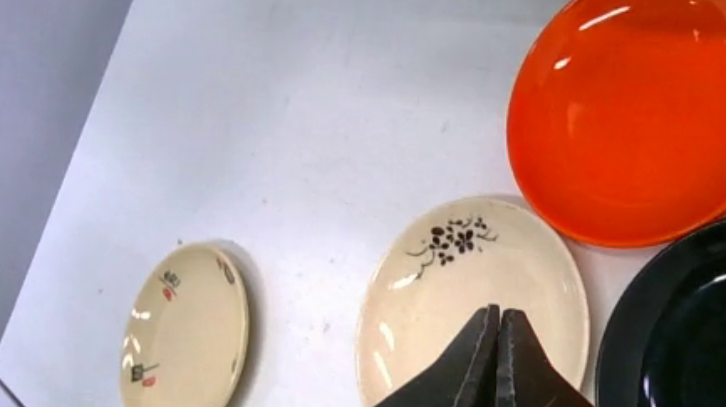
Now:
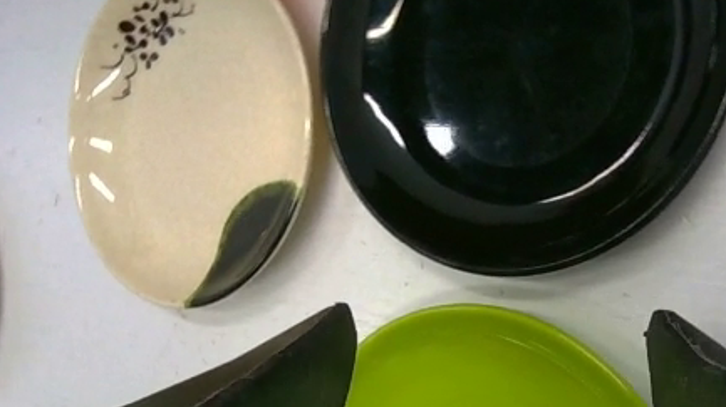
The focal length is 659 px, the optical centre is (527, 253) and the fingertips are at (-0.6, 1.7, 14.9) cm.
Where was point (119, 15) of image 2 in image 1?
[436, 222]
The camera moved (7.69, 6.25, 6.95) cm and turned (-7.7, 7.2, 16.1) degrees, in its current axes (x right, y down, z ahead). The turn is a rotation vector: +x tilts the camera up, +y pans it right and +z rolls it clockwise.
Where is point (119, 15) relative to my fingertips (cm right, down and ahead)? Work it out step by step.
Same point in image 1: (436, 222)
Lens distortion: small
With the camera's turn undone = (436, 222) rotated by (7.7, -7.2, -16.1) degrees = (331, 171)
Parallax in x = 331 - 119 = 212 px
Pixels from centre = 331 - 527 = -196 px
Depth = (focal length × move right - pixels from centre × move ahead) / parallax = (659 × 7.69 - (-196) × 6.95) / 212 = (5067.71 - (-1362.2)) / 212 = 6429.91 / 212 = 30.3 cm
Right of the camera ≈ -19.0 cm
Down from the camera ≈ -11.1 cm
From the fingertips = (right, down, depth) - fingertips = (-19.0, -11.1, 30.3) - (-0.6, 1.7, 14.9) = (-18.4, -12.8, 15.4) cm
If I closed now, would that point be between the fingertips? no
